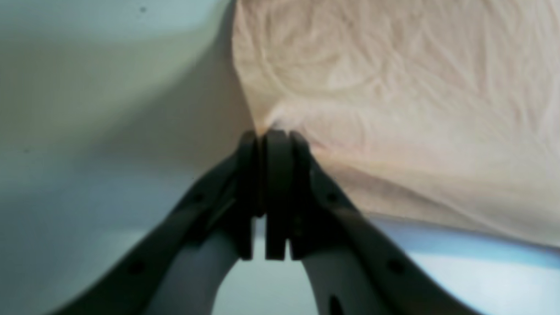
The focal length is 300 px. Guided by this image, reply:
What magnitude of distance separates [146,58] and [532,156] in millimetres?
306

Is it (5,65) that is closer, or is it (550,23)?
(5,65)

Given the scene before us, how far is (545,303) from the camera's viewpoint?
250mm

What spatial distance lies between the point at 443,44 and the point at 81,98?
25.6cm

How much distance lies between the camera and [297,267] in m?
0.18

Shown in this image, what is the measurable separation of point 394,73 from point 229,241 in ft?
0.59

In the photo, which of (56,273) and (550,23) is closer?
(56,273)

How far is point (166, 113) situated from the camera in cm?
16.7

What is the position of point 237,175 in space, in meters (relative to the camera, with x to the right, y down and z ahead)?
(-0.013, 0.006, 0.093)

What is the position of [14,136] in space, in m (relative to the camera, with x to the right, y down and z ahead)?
(-0.129, -0.010, 0.140)

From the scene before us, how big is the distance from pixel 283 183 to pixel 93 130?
117 millimetres

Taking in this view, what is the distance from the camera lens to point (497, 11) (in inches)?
11.08

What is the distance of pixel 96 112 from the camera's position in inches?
6.10

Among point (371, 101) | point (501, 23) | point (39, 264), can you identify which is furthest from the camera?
point (501, 23)

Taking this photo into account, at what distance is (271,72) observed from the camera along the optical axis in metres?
0.18

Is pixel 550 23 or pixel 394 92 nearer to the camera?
pixel 394 92

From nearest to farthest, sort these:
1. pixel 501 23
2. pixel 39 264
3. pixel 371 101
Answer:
pixel 39 264, pixel 371 101, pixel 501 23

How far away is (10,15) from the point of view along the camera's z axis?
0.485 feet

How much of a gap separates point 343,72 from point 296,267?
0.13 meters

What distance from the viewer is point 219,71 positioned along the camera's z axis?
0.18 metres

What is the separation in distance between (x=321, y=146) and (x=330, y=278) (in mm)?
113

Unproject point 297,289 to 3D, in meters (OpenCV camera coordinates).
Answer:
(0.010, 0.078, 0.174)

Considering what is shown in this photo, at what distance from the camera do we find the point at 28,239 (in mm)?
135
